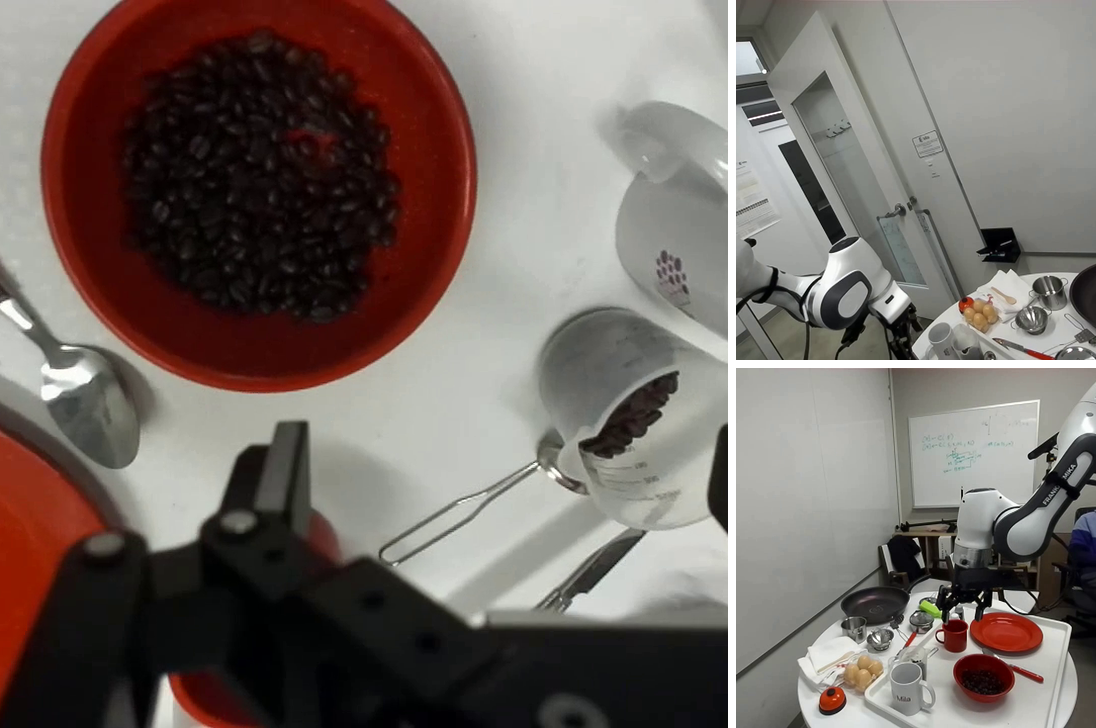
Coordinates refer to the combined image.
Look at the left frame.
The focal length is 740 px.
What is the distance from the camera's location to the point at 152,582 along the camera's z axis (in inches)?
4.07

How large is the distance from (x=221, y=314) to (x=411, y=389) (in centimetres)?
10.8

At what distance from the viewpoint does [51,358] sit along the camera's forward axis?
0.356 metres

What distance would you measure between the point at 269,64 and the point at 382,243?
89 mm

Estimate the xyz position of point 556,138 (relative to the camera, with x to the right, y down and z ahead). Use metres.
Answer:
(0.090, -0.106, 0.347)

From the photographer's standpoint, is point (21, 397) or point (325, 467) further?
point (325, 467)

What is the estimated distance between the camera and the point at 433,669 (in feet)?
0.265

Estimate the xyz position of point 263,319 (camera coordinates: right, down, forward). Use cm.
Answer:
(-4.7, -2.0, 34.4)

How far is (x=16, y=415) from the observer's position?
368 mm

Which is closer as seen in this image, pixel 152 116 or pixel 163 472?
pixel 152 116

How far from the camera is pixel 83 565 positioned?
102 millimetres

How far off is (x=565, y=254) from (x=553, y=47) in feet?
0.315

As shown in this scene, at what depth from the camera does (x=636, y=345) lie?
346 mm

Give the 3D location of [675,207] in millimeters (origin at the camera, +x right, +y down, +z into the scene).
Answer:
(130, -65, 309)

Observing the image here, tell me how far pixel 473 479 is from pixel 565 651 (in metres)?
0.326

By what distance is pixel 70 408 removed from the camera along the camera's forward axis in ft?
1.182

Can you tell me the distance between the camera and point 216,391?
1.226 feet

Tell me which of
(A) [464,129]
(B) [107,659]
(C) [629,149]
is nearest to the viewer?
(B) [107,659]

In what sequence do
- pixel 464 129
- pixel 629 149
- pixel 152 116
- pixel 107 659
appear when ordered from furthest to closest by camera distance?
pixel 629 149
pixel 152 116
pixel 464 129
pixel 107 659

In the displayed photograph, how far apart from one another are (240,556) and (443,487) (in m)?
0.314

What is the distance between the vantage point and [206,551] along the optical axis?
111 millimetres

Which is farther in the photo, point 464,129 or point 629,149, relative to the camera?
point 629,149
